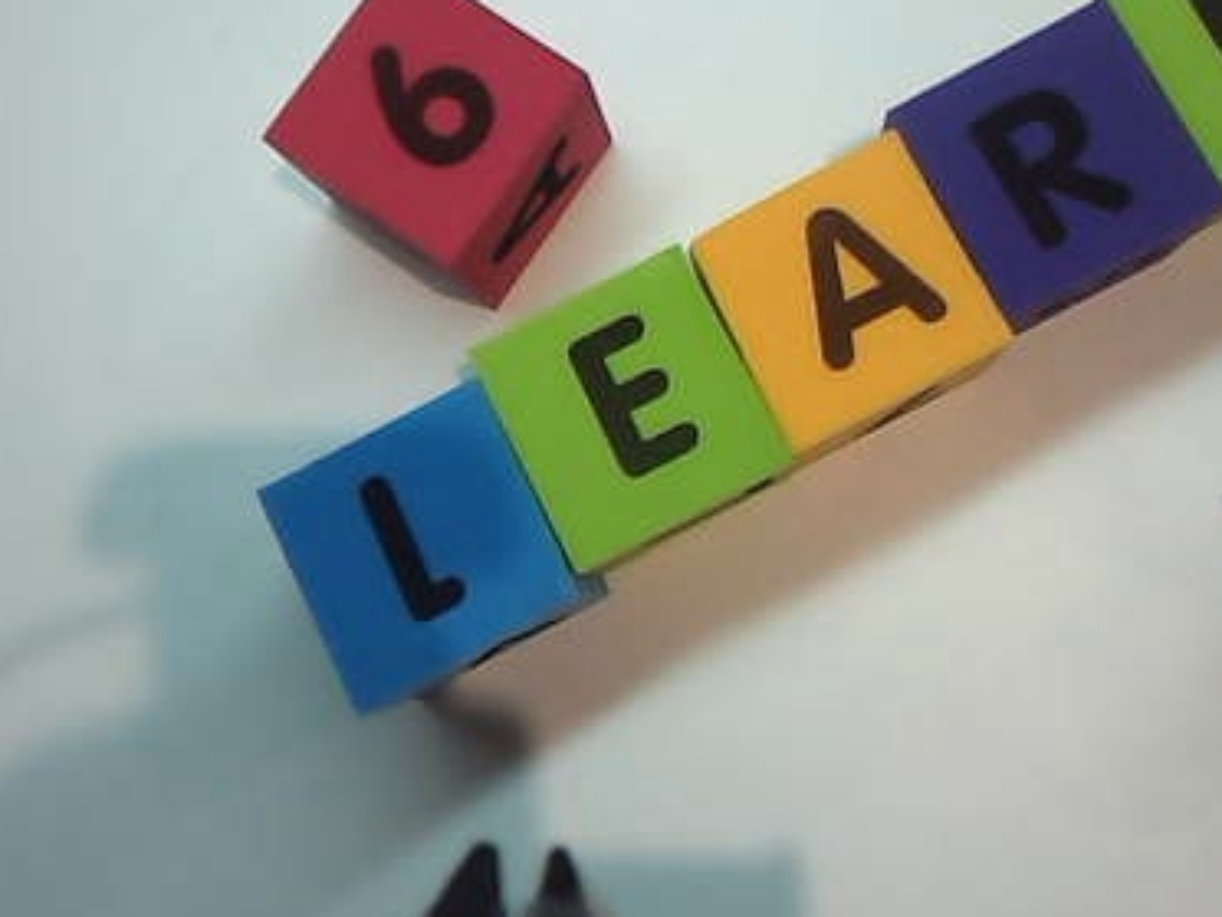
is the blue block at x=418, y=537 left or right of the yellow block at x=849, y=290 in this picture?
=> Left.
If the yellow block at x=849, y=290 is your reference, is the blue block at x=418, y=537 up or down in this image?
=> Down.
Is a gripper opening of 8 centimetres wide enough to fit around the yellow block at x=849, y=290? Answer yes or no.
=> Yes.
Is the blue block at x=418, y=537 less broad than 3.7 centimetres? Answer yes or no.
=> No.
